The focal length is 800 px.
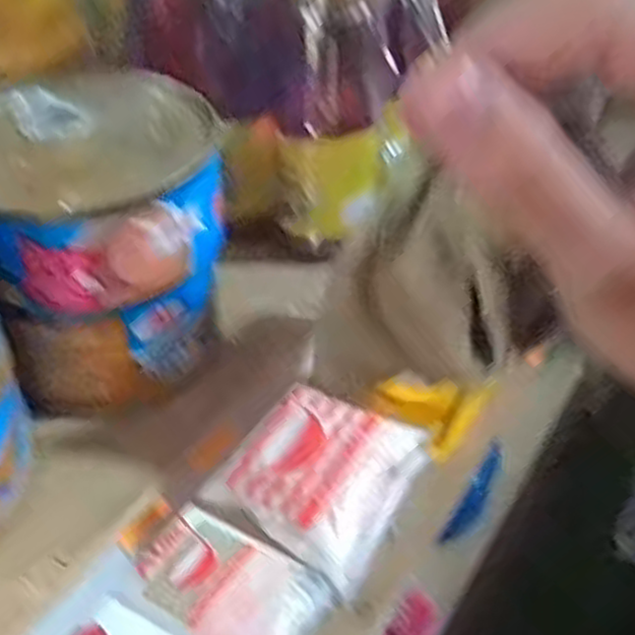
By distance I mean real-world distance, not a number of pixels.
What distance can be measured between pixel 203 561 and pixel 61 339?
1.477 ft

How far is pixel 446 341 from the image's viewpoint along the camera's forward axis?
0.219 metres

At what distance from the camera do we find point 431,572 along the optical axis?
1.201m

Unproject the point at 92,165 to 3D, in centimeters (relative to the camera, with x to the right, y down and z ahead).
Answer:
(-6.7, -4.5, 24.0)

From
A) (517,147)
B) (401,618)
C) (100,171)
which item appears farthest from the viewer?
(401,618)

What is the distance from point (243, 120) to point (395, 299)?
0.121 m

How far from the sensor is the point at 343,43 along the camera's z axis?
287 mm

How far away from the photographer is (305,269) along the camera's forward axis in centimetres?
32.3

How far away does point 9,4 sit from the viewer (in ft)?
1.078

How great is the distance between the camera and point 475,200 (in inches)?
8.34

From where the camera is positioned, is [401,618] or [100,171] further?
[401,618]

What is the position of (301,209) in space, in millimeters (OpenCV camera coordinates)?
(-7, -40, 311)

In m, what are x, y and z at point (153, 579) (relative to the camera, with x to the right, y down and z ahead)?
(-0.132, 0.211, 0.615)

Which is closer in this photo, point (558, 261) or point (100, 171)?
point (558, 261)

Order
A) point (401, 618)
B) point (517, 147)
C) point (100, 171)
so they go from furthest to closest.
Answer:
point (401, 618) > point (100, 171) > point (517, 147)

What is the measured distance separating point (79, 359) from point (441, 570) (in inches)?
41.71

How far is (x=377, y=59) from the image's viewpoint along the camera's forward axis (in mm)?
299

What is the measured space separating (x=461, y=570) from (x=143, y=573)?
699 mm

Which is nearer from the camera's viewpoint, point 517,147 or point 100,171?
point 517,147

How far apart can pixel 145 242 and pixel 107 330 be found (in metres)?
0.033

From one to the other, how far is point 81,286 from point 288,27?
0.418 ft

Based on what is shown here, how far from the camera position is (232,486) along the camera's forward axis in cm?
66.2

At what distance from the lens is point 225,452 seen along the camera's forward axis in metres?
0.279
